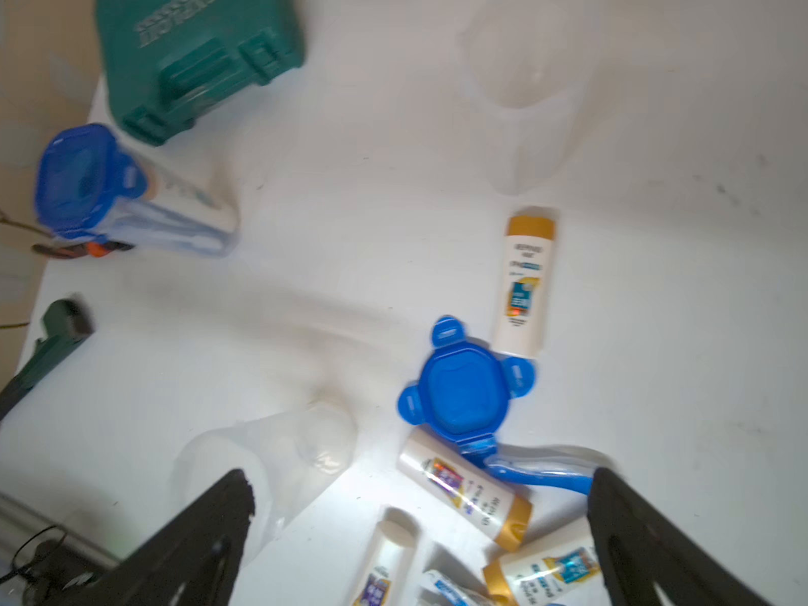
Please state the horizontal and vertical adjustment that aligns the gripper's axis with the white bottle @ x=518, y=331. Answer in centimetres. 9.5 right; 8.0 down
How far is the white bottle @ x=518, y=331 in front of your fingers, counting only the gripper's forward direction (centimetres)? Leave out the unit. 20.6
